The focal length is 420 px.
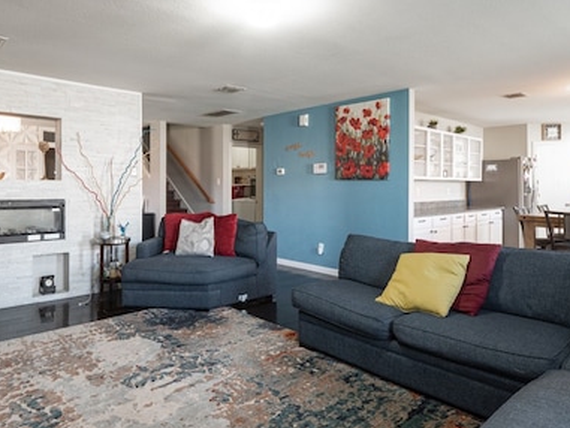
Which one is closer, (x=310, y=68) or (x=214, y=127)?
(x=310, y=68)

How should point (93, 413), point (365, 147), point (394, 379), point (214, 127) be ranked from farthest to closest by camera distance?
1. point (214, 127)
2. point (365, 147)
3. point (394, 379)
4. point (93, 413)

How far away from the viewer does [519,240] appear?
7880 mm

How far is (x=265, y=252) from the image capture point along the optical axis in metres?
4.55

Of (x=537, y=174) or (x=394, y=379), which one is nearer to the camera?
(x=394, y=379)

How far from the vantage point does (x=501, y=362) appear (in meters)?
2.23

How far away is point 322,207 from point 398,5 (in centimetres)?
372

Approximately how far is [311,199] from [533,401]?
4.75m

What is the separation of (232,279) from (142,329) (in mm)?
1038

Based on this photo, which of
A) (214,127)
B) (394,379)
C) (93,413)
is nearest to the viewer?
(93,413)

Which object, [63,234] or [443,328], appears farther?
[63,234]

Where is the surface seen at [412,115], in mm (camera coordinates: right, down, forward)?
(1472, -1186, 5233)

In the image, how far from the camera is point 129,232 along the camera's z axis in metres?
5.06

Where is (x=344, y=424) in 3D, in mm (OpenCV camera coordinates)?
(282, 1059, 2275)

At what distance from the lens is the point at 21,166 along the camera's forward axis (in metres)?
6.13

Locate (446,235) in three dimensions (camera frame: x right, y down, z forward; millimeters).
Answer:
(2184, 277, 6263)

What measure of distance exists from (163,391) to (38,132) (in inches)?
213

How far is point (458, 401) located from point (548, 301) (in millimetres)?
765

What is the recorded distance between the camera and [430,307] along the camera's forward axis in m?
2.71

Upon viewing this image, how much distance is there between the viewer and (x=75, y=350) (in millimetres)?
2980

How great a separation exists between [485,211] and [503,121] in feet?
7.04

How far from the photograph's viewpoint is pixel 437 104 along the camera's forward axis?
624cm

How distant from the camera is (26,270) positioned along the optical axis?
4095 millimetres
